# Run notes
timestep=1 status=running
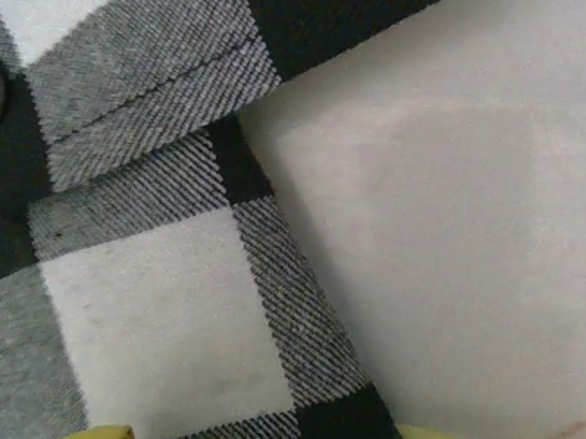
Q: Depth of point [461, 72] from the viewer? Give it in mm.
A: 95mm
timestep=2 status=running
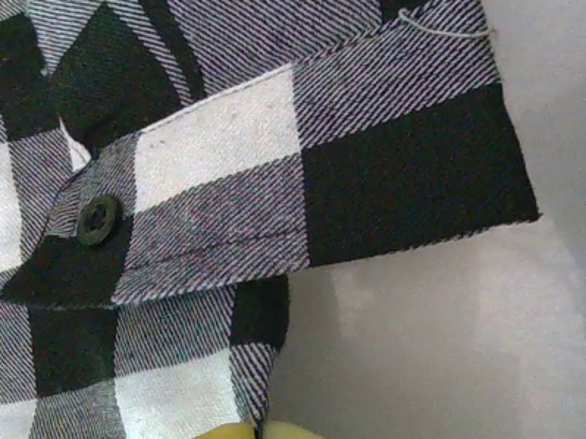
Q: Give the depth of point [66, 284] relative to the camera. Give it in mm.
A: 136mm
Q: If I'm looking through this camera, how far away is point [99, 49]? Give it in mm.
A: 144mm
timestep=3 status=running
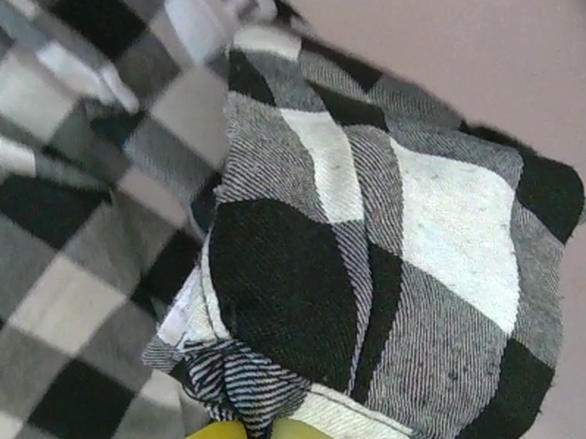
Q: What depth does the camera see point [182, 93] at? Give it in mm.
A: 282mm
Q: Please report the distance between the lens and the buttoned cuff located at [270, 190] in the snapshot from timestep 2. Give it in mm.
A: 123mm
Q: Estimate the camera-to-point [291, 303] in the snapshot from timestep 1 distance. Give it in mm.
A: 95mm
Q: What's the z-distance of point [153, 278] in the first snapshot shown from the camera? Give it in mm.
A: 98mm
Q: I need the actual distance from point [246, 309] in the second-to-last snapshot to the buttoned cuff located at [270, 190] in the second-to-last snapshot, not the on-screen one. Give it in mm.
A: 26mm
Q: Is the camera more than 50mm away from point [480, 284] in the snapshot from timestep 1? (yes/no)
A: Yes
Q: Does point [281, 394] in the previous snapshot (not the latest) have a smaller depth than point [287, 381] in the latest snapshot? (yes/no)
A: No
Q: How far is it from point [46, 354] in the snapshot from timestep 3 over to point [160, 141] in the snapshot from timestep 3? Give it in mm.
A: 120mm
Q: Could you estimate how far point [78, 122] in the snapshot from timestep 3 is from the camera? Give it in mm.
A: 275mm
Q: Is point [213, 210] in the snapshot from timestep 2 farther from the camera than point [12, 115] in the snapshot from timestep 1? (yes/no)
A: Yes
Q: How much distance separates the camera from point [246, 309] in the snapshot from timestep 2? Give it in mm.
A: 123mm
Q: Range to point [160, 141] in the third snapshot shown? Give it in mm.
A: 275mm
